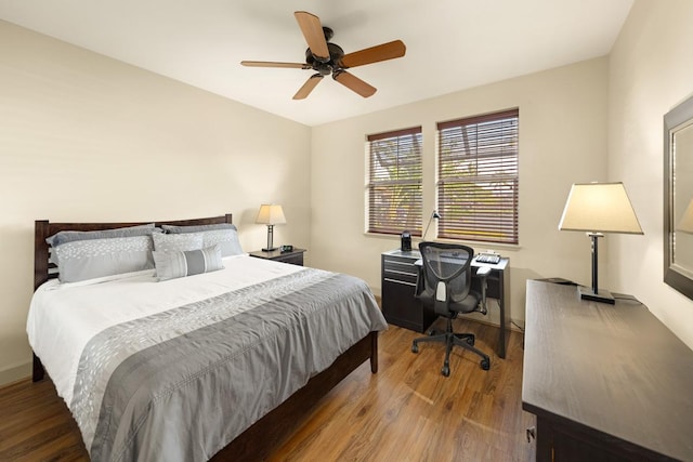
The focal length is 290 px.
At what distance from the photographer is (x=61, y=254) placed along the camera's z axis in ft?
6.90

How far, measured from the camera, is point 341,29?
2.18 m

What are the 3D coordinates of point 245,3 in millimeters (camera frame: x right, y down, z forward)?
(-678, -1523, 1924)

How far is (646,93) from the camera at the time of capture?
172 cm

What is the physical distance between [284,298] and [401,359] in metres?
1.31

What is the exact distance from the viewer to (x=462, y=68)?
2746mm

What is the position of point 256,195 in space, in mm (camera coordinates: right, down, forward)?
(-1228, -485, 3902)

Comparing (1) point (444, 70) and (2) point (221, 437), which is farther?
(1) point (444, 70)

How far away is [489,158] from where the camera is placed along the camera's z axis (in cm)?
316

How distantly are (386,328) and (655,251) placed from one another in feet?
5.45

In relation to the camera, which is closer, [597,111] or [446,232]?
[597,111]

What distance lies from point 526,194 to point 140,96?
394 cm

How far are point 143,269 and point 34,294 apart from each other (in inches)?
26.7

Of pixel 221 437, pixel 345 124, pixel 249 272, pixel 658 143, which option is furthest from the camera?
pixel 345 124

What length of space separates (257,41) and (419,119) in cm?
204

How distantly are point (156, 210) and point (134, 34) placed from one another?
1.52m

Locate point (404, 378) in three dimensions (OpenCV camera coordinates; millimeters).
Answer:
(452, 1149, 2242)

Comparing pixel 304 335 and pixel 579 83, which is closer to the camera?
pixel 304 335

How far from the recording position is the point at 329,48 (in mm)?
2107

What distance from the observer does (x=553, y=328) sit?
4.17 feet

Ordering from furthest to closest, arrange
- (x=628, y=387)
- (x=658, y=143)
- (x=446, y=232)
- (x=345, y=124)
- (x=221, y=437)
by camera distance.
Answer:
(x=345, y=124) → (x=446, y=232) → (x=658, y=143) → (x=221, y=437) → (x=628, y=387)

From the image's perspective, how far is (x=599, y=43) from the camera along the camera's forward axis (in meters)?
2.35

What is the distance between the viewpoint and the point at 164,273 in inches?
89.9
